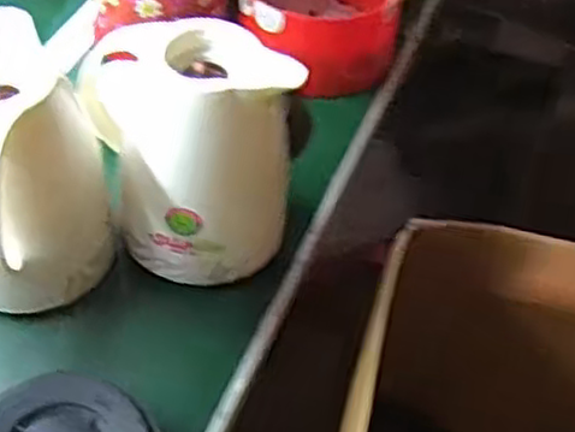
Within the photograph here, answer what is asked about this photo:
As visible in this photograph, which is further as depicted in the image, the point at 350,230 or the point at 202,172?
the point at 350,230

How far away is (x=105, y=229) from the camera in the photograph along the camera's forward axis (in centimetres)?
69.0

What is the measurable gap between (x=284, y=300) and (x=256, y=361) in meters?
0.067

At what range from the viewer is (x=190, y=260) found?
0.693 meters

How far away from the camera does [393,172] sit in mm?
1479

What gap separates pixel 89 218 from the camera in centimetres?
66.8

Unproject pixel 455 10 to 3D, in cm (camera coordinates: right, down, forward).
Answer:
(27.4, -33.9, 144.5)

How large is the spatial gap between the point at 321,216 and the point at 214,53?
20.1 centimetres

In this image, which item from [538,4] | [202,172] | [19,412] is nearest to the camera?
[19,412]

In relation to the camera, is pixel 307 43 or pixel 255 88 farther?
pixel 307 43

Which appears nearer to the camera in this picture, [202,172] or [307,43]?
[202,172]

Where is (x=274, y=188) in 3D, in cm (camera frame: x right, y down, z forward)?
(-1.1, -2.3, 70.8)

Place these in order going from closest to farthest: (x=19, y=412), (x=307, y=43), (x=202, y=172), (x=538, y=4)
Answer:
1. (x=19, y=412)
2. (x=202, y=172)
3. (x=307, y=43)
4. (x=538, y=4)

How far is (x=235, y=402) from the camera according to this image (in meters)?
0.653

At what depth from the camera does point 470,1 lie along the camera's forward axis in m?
1.445

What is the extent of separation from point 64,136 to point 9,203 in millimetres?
67

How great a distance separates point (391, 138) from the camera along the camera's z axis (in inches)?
57.36

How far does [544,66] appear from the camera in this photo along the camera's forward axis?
1.498m

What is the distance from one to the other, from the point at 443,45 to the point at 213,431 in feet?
3.176

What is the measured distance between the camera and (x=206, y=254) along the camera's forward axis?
0.687 metres

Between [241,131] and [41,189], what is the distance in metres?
0.152

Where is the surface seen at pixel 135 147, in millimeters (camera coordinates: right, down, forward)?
(-117, -53, 653)

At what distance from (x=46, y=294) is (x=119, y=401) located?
132mm
